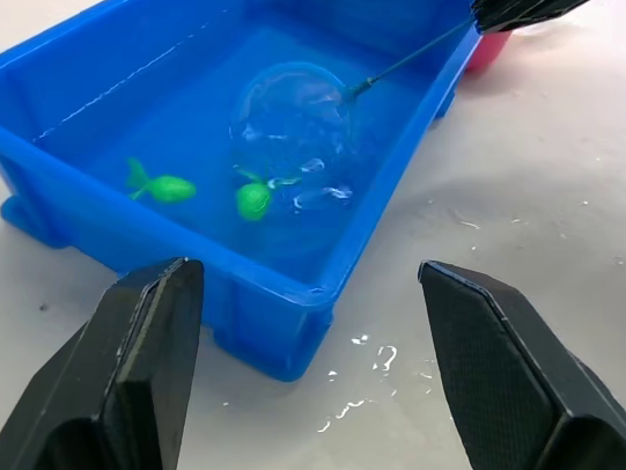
When the spot at (330,404) and the spot at (147,279) are compared by camera distance, the farther is the spot at (330,404).
The camera's distance to the spot at (353,428) comes out to 7.8 in.
Straight-line distance, the fish near (253,198) to the spot at (469,403): 6.6 in.
